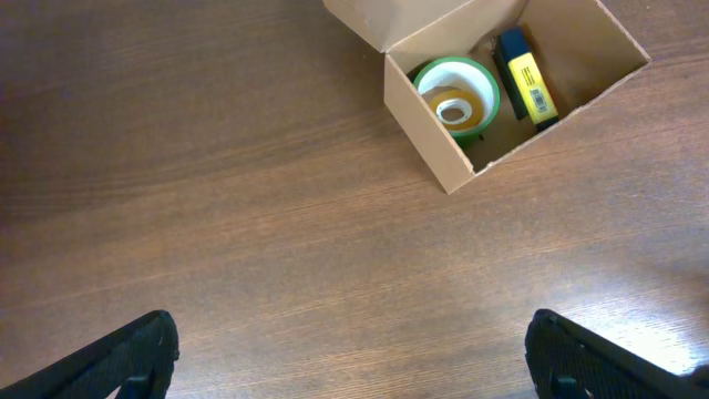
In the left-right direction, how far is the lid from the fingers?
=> Right by 1.1 inches
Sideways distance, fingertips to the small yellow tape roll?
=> Right by 4.6 inches
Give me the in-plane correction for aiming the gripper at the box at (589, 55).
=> Right by 9.5 inches and up by 1.7 inches
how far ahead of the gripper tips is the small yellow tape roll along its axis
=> 13.4 inches
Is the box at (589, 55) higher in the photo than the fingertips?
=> Yes
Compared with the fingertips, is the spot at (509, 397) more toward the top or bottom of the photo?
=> Bottom
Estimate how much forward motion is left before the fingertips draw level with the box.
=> 12.7 inches
